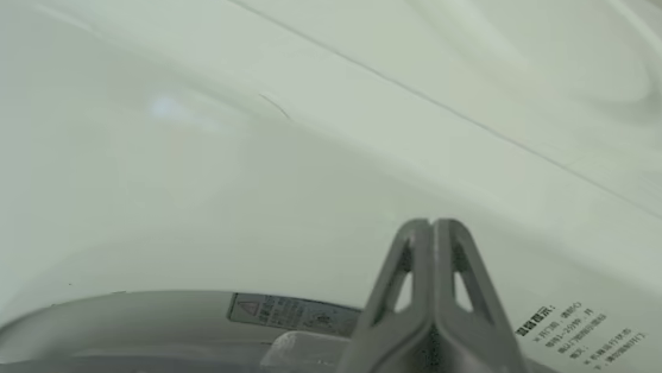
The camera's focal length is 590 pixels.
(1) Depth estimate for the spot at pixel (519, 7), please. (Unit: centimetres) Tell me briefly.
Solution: Close to 34.8 centimeters.
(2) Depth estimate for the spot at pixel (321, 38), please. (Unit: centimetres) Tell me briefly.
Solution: Close to 21.1 centimeters.
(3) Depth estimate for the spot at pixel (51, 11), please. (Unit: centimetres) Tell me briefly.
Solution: Close to 17.9 centimeters.
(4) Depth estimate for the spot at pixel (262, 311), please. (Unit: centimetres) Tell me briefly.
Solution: Close to 23.8 centimeters.
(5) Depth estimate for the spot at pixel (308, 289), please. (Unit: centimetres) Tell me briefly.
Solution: Close to 22.7 centimeters.
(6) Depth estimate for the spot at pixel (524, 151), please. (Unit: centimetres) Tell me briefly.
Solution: Close to 21.9 centimeters.
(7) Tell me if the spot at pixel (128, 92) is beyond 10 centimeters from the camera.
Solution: Yes.
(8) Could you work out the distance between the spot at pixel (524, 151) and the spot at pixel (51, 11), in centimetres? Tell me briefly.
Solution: Just about 16.2 centimeters.
